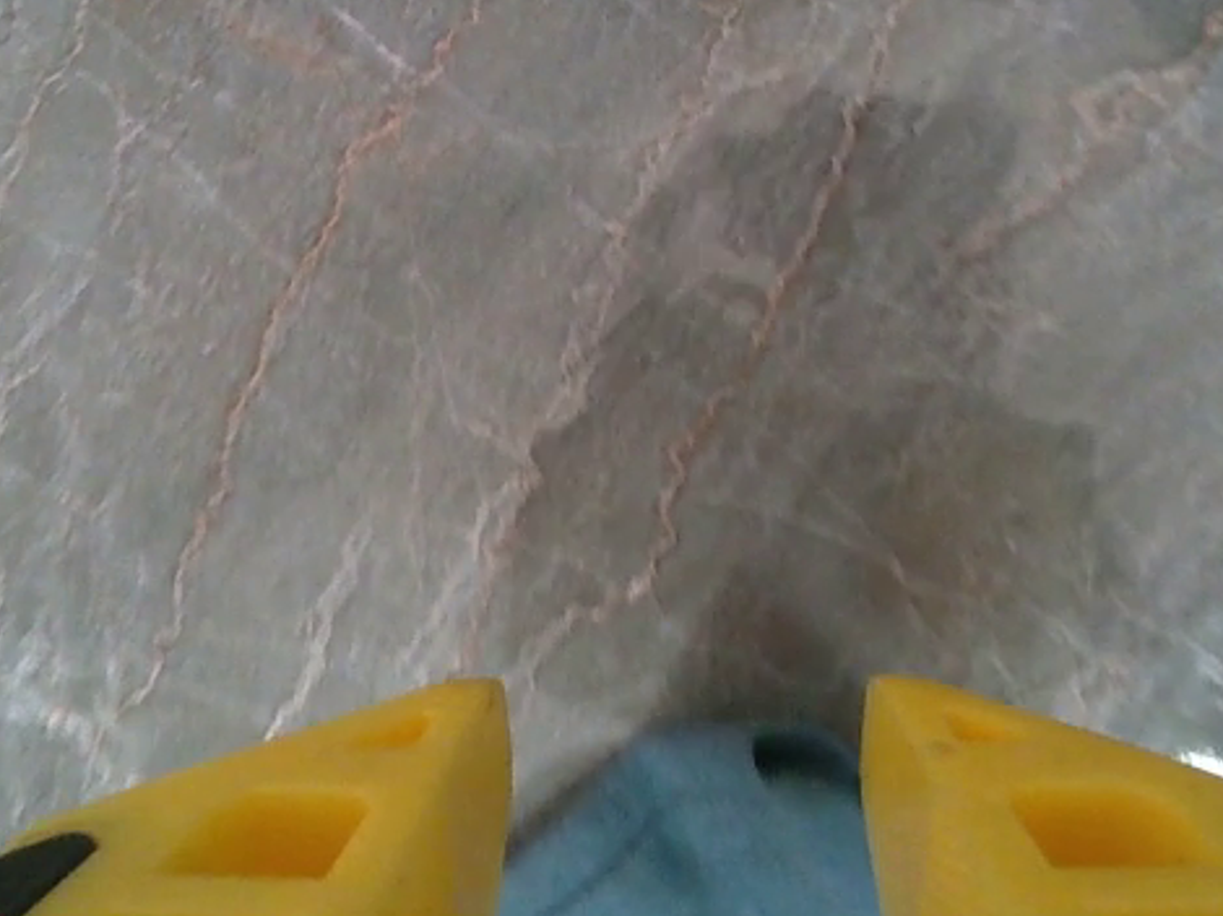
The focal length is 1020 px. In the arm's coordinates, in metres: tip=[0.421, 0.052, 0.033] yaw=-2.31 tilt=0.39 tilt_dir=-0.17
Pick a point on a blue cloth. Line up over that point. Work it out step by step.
Blue cloth: at (709, 857)
Going straight down, the gripper lands at: (716, 655)
Error right in the image ≈ 0.000 m
Error up in the image ≈ -0.021 m
Image right, in the arm's axes = (cos(yaw), sin(yaw)) = (cos(-2.31), sin(-2.31)) = (-0.674, -0.739)
Image up, in the arm's axes = (-sin(yaw), cos(yaw)) = (0.739, -0.674)
Move = error right × image right + error up × image up = 0.000 × (-0.674, -0.739) + (-0.021) × (0.739, -0.674) = (-0.016, 0.014) m
New position = tip + move = (0.421, 0.052) + (-0.016, 0.014) = (0.405, 0.066) m
Length of the move = √((-0.016)² + 0.014²) = 0.021 m
Lined up before moving (within 0.02 m)? 0.021 ≥ 0.02, so no
